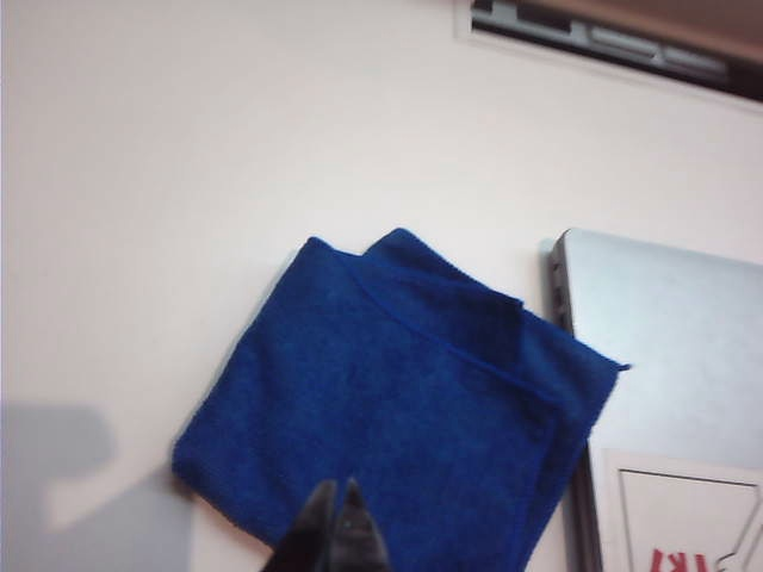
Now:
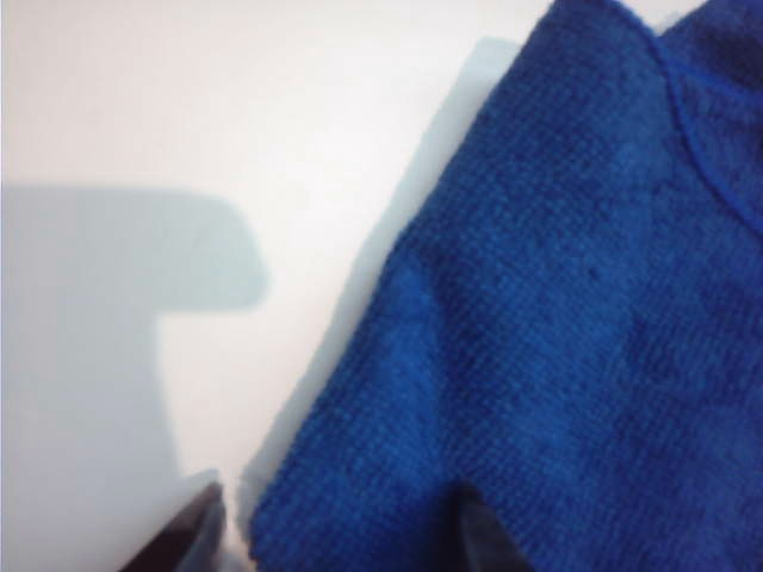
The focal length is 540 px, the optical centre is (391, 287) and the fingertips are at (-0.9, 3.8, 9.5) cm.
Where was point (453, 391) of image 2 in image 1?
[265, 392]
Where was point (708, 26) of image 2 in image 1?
[385, 243]
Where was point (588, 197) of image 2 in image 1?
[318, 311]
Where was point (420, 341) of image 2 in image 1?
[248, 372]
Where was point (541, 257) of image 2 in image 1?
[301, 335]
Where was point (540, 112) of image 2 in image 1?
[296, 282]
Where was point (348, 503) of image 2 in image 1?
[214, 439]
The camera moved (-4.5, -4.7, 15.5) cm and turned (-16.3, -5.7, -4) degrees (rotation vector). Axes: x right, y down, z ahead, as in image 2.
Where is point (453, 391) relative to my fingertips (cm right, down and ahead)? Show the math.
Same point in image 1: (265, 392)
Lens distortion: small
With the camera's turn undone = (265, 392) rotated by (16.3, 5.7, 4) degrees = (321, 230)
Disparity in y = 230 − 391 = -161 px
Pixels from centre = 230 − 287 = -57 px
Depth = (focal length × move down − pixels from centre × move ahead) ÷ disparity = (540 × (-4.7) − (-57) × 15.5) ÷ (-161) = (-2538 − (-883.5)) ÷ (-161) = -1654.5 ÷ (-161) = 10.3 cm
Right of the camera = (x − centre x) × depth ÷ focal length = (453 − 391) × 10.3 ÷ 540 = 1.2 cm
Down from the camera = (y − centre y) × depth ÷ focal length = (391 − 287) × 10.3 ÷ 540 = 2.0 cm
Offset = (right, down, depth) − fingertips = (1.2, 2.0, 10.3) − (-0.9, 3.8, 9.5) = (2.1, -1.8, 0.8) cm
Between the fingers? no
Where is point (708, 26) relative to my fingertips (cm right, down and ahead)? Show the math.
Same point in image 1: (385, 243)
Lens distortion: small
With the camera's turn undone = (385, 243) rotated by (16.3, 5.7, 4) degrees = (450, 81)
Disparity in x = 450 − 708 = -258 px
Pixels from centre = 450 − 391 = 59 px
Depth = (focal length × move right − pixels from centre × move ahead) ÷ disparity = (540 × (-4.5) − 59 × 15.5) ÷ (-258) = (-2430 − 914.5) ÷ (-258) = -3344.5 ÷ (-258) = 13.0 cm
Right of the camera = (x − centre x) × depth ÷ focal length = (708 − 391) × 13.0 ÷ 540 = 7.6 cm
Down from the camera = (y − centre y) × depth ÷ focal length = (26 − 287) × 13.0 ÷ 540 = -6.3 cm
Offset = (right, down, depth) − fingertips = (7.6, -6.3, 13.0) − (-0.9, 3.8, 9.5) = (8.5, -10.1, 3.5) cm
Between the fingers? no
